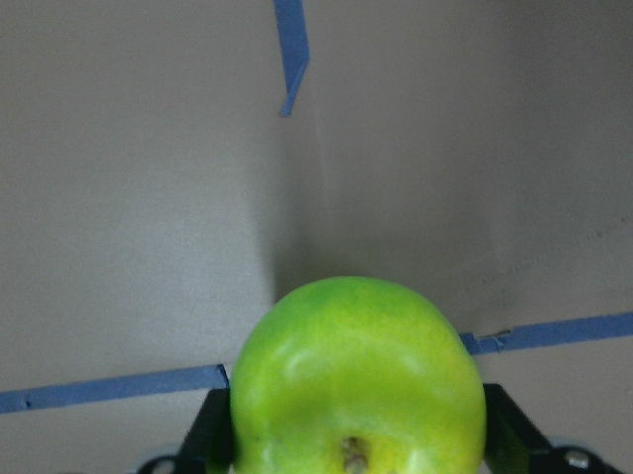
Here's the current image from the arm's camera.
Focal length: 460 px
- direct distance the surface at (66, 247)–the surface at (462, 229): 15 centimetres
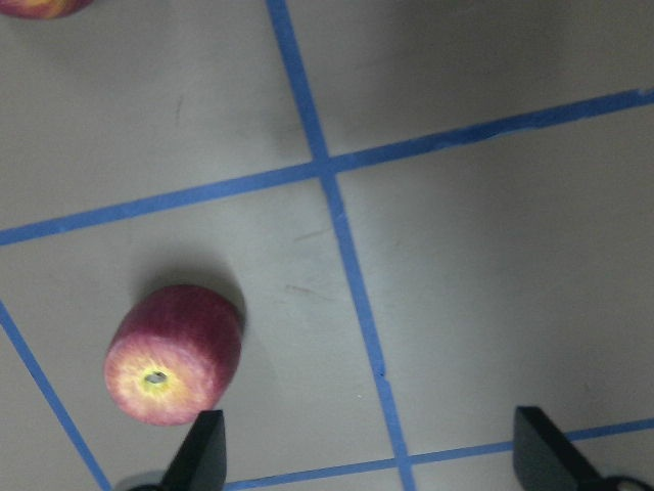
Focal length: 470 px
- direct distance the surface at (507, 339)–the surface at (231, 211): 18 centimetres
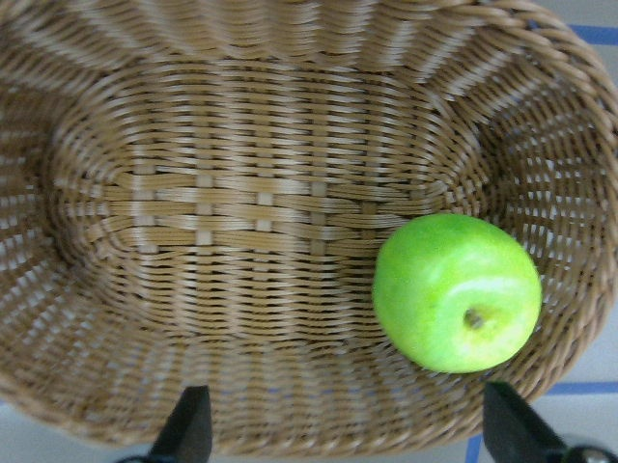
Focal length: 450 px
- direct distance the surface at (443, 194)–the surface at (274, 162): 10 centimetres
